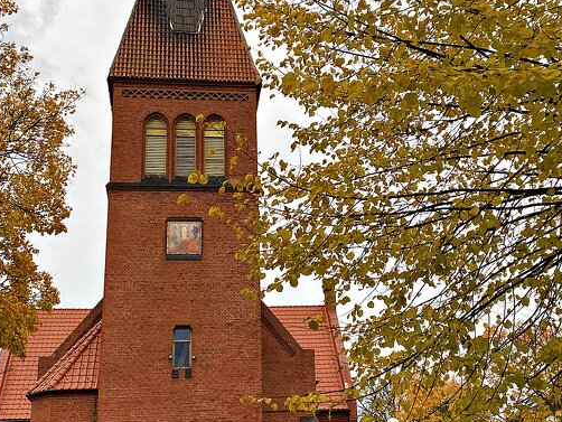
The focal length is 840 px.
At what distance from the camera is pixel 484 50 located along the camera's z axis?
644 centimetres

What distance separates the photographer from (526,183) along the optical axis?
7553 mm

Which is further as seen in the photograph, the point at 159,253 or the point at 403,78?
the point at 159,253

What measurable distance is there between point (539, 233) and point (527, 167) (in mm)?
587

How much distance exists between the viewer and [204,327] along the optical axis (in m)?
25.6

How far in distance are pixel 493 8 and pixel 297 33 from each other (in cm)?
211

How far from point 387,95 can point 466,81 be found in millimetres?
1506

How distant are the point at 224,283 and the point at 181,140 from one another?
16.4 ft

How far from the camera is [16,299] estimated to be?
14632 millimetres

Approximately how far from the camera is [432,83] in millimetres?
6213

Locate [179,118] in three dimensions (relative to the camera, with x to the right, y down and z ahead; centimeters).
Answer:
(-331, -307, 2774)

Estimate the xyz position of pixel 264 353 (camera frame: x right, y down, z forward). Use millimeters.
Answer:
(-507, 4659, 27636)

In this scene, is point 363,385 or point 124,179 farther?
point 124,179

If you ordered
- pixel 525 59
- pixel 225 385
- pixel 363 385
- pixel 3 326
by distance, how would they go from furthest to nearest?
pixel 225 385 → pixel 3 326 → pixel 363 385 → pixel 525 59

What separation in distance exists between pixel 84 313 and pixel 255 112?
529 inches

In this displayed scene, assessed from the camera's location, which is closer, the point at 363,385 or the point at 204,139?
the point at 363,385

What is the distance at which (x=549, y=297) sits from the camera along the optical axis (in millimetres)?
7532

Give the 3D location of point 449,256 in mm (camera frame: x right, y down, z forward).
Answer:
(1450, 394, 7115)

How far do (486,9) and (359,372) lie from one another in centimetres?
349

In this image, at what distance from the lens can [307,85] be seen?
22.8 ft

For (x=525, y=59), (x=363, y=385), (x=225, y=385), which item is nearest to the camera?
(x=525, y=59)

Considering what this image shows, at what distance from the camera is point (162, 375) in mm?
24980

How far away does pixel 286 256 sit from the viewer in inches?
295
